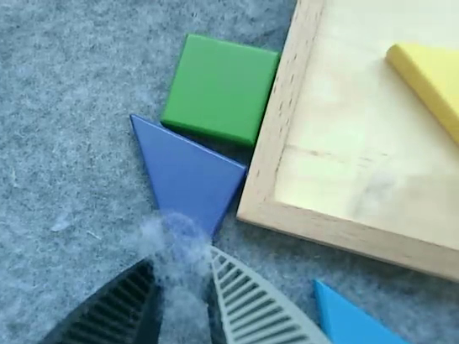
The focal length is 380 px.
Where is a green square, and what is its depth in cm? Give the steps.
Location: (221, 86)
Endpoints: (174, 75), (267, 101)
Size in the image = √((267 − 174)² + (101 − 75)²) = 97 px
True size ≈ 3.4 cm
Depth = focal length × true size ÷ size in the image = 380 × 3.4 ÷ 97 = 13.3 cm
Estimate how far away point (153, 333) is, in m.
0.107
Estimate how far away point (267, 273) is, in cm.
13.2
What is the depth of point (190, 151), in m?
0.132
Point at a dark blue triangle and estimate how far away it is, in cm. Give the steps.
Location: (190, 172)
Endpoints: (158, 206), (190, 140)
Size in the image = √((190 − 158)² + (206 − 140)²) = 73 px
True size ≈ 2.5 cm
Depth = focal length × true size ÷ size in the image = 380 × 2.5 ÷ 73 = 13.0 cm
